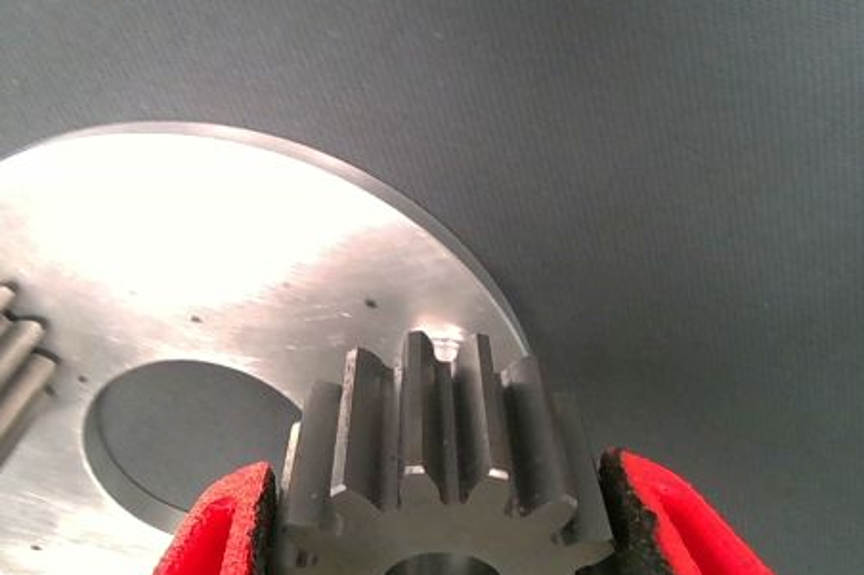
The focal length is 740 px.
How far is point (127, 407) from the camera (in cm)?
15.0
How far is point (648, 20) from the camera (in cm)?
10.7
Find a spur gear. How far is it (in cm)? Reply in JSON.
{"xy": [440, 509], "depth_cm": 7.9}
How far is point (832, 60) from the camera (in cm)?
10.8
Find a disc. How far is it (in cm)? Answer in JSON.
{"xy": [228, 247], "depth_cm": 12.4}
